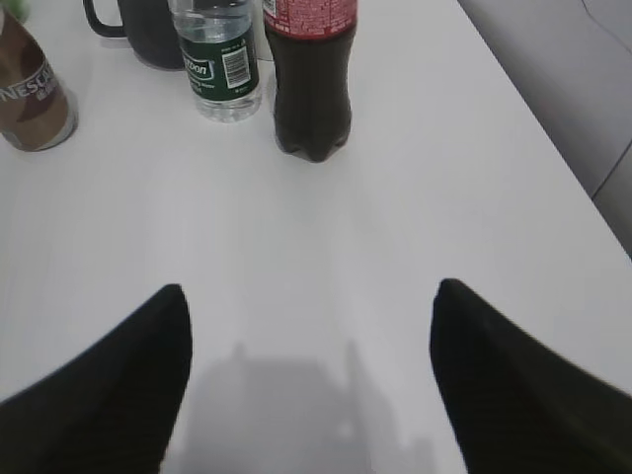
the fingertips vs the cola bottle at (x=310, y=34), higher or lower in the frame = Lower
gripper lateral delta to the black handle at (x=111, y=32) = Left: 17 cm
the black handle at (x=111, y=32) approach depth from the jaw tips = 36 cm
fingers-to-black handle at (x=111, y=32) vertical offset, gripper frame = Up: 5 cm
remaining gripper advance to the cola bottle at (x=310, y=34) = 20 cm
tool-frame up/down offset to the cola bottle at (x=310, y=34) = Up: 5 cm
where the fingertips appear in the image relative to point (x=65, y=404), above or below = Above
